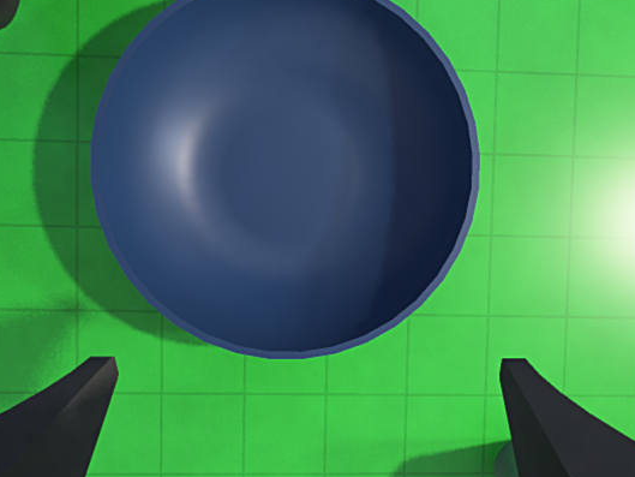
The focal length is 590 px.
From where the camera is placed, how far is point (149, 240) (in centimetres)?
23.8

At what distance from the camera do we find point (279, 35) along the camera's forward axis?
0.802ft

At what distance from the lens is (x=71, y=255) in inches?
10.25

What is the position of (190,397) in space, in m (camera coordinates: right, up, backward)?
(-0.057, -0.071, -0.263)

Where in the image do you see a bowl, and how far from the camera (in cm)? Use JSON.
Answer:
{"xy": [285, 164], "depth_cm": 25.7}

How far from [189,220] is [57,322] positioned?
75 millimetres

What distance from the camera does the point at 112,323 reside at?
0.858ft

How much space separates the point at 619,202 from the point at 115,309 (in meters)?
0.232

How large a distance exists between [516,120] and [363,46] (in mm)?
78

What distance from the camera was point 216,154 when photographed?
0.256 m

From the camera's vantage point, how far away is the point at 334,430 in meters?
0.265

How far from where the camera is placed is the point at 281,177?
0.844ft

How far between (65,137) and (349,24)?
5.15 inches

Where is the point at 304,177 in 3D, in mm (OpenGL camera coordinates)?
(-6, 27, -257)

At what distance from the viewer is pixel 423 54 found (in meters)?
0.229
